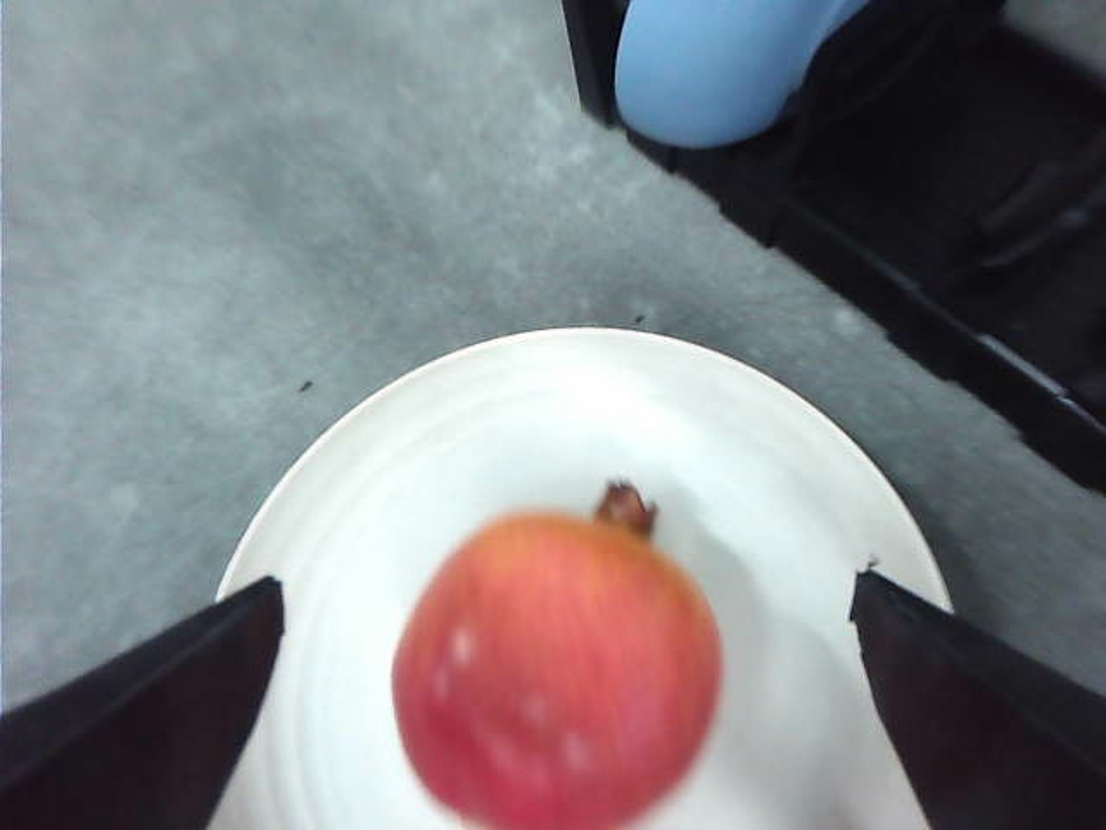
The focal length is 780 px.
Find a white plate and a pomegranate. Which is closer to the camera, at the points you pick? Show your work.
White plate: at (773, 502), depth ≈ 22.9 cm
Pomegranate: at (559, 664), depth ≈ 16.4 cm
Comparison: 16.4 < 22.9
Closer to the camera: pomegranate
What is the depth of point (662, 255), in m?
0.277
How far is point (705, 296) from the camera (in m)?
0.267
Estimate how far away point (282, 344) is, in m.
0.287
